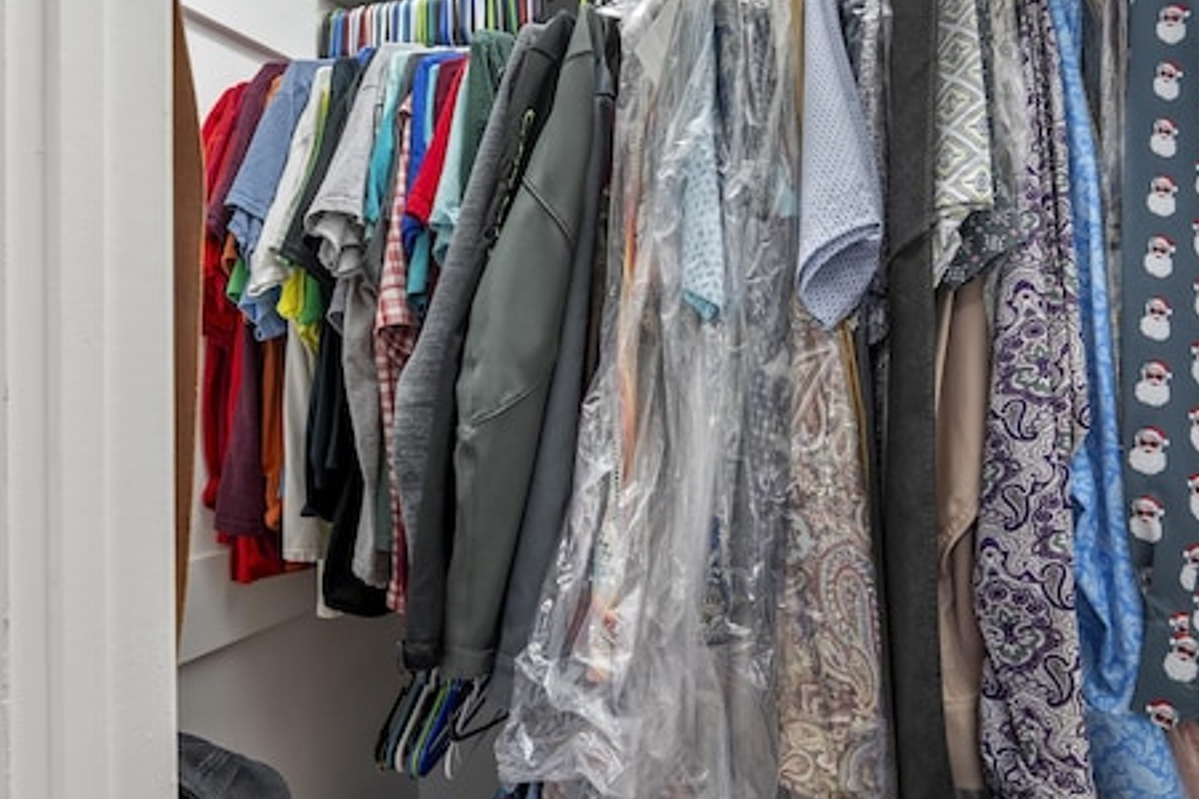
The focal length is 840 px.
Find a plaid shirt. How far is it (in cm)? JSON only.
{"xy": [393, 342], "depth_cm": 95.7}
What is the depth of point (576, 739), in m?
0.753
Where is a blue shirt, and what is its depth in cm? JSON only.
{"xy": [1101, 486], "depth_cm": 69.7}
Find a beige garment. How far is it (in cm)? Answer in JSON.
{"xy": [960, 510], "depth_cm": 70.7}
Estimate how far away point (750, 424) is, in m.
0.775
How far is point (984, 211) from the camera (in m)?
0.723
